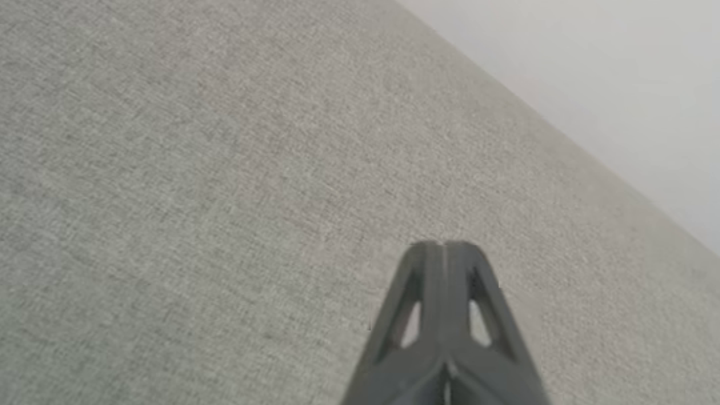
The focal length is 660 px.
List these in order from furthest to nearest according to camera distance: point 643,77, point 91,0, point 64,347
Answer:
point 643,77 → point 91,0 → point 64,347

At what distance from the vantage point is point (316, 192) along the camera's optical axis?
0.867 ft

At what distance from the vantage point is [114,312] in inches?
7.83

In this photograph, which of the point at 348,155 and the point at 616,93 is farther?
the point at 616,93

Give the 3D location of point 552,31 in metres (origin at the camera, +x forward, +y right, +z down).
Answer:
(0.602, 0.184, -0.164)

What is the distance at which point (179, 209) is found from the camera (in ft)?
0.748

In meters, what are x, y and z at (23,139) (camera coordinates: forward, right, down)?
(0.216, -0.102, -0.020)

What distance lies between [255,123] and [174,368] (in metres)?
0.107

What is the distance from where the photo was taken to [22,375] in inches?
7.08

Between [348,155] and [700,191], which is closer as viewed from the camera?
[348,155]

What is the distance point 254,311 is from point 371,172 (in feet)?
0.301

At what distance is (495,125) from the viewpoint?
38.3cm

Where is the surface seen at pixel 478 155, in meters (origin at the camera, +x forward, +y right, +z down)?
(0.347, 0.063, -0.025)

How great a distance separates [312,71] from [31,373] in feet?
0.599

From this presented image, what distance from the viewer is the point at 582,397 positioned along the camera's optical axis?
0.268 meters

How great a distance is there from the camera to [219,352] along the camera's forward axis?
0.207 meters

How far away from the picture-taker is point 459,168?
32.8 centimetres

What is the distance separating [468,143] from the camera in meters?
0.350

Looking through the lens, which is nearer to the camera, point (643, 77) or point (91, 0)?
point (91, 0)

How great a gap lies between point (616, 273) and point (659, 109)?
35.0 cm

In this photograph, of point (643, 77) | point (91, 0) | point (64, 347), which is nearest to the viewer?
point (64, 347)

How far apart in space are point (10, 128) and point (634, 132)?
0.587 meters

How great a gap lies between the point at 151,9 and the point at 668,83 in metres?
0.509
